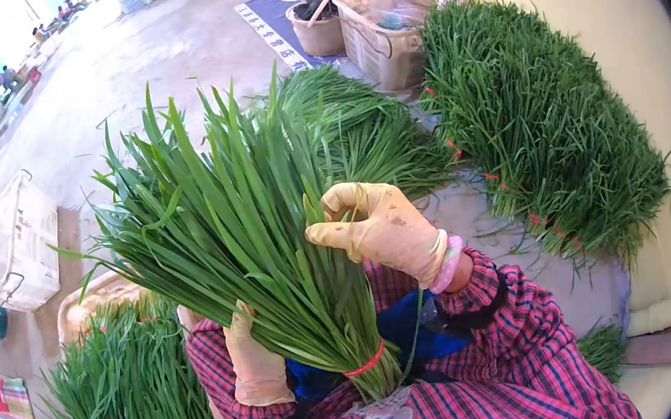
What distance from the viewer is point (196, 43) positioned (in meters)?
1.547

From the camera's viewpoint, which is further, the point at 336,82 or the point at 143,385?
the point at 336,82

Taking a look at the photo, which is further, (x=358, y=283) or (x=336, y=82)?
(x=336, y=82)

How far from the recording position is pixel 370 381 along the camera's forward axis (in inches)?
13.16

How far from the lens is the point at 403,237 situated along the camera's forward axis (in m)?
0.236

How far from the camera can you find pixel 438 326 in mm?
292

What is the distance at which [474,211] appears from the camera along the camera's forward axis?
2.823 ft

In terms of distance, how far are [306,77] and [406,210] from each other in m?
0.877

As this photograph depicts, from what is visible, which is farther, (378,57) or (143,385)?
(378,57)

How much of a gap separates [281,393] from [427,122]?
1.026 meters

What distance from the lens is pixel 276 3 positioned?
1.647m

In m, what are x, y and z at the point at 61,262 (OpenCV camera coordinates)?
(-1.559, 0.309, 1.008)

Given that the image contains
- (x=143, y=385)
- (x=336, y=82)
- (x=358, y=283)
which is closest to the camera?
(x=358, y=283)

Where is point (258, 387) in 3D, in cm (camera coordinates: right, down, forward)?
(-8.2, 20.9, 27.0)

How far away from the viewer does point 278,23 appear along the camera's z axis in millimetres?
1453

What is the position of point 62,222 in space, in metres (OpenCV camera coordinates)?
(-1.515, 0.065, 1.002)

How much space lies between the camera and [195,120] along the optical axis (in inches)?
46.51

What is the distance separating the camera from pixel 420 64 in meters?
0.999

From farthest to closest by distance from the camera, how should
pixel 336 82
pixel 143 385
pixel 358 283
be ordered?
1. pixel 336 82
2. pixel 143 385
3. pixel 358 283

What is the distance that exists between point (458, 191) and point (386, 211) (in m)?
0.789

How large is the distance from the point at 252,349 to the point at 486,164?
863 mm

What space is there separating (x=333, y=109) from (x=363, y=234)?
0.745m

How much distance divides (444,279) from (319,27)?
1.391 meters
